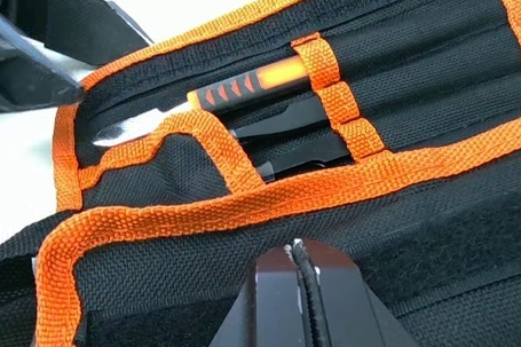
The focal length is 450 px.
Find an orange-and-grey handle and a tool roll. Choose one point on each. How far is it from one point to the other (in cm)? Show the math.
Orange-and-grey handle: at (283, 76), depth ~ 14.6 cm
Tool roll: at (459, 167), depth ~ 11.8 cm
Difference across the image ~ 5.6 cm
Depth difference = 14.6 - 11.8 = 2.8 cm
Distance = sqrt(difference across the image**2 + depth difference**2) = sqrt(5.6**2 + 2.8**2) = 6.3 cm
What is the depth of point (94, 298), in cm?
10.4
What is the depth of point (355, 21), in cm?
15.0
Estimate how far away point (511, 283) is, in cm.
9.5
